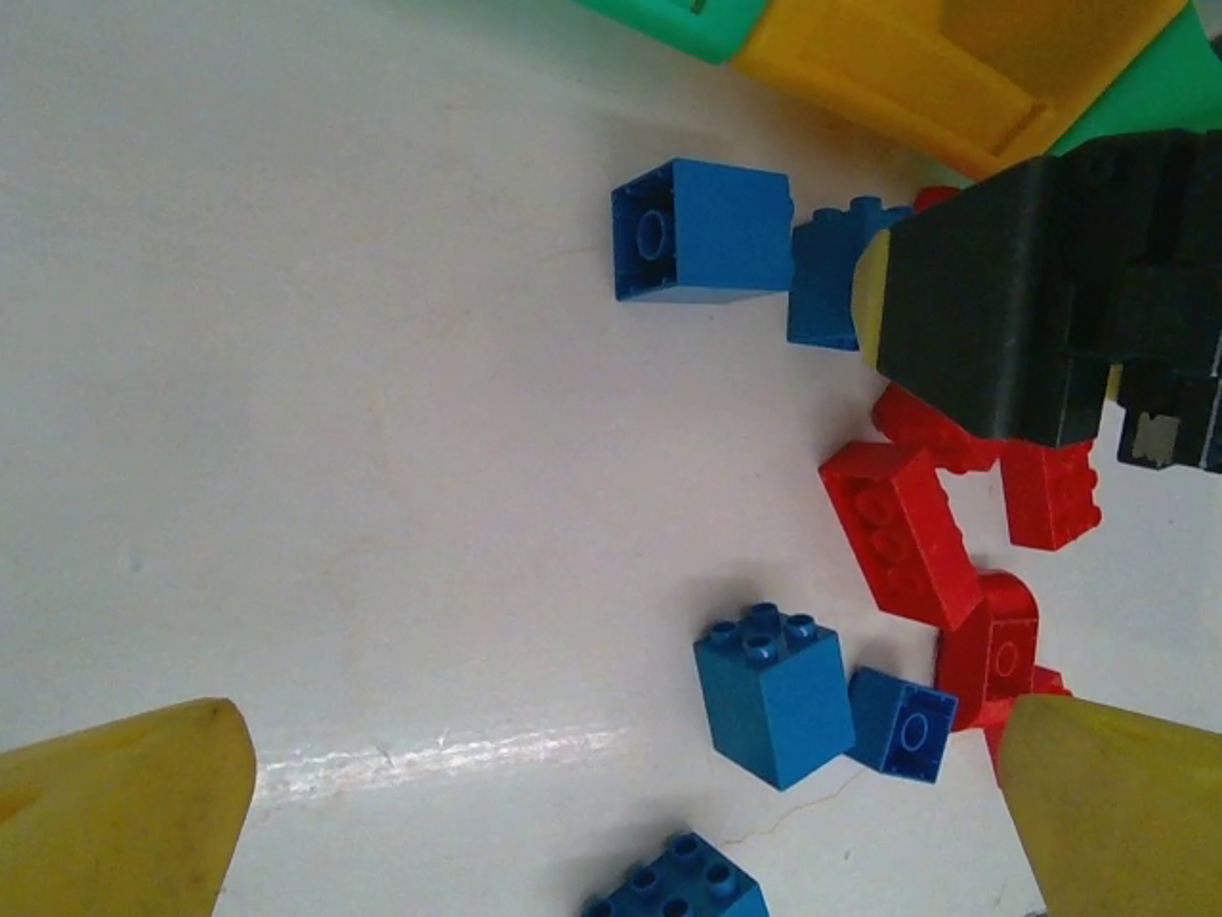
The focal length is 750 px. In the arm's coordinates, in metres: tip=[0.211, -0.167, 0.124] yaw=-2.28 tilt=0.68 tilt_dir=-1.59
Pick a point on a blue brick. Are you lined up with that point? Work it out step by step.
Blue brick: pixel (770, 667)
Where the gripper would land if lowered vertically: (388, 587)
Gap right in the picture ≈ 0.097 m
Gap up in the picture ≈ -0.029 m
Picture right, in the arm's axes = (cos(yaw), sin(yaw)) = (cos(-2.28), sin(-2.28)) = (-0.651, -0.759)
Picture up, in the arm's axes = (-sin(yaw), cos(yaw)) = (0.759, -0.651)
Move = gap right × picture right + gap up × picture up = 0.097 × (-0.651, -0.759) + (-0.029) × (0.759, -0.651) = (-0.085, -0.055) m
Goal = tip + move = (0.211, -0.167) + (-0.085, -0.055) = (0.126, -0.222) m
Distance to move = √((-0.085)² + (-0.055)²) = 0.101 m
Lined up (within 0.02 m)? 0.101 ≥ 0.02, so no
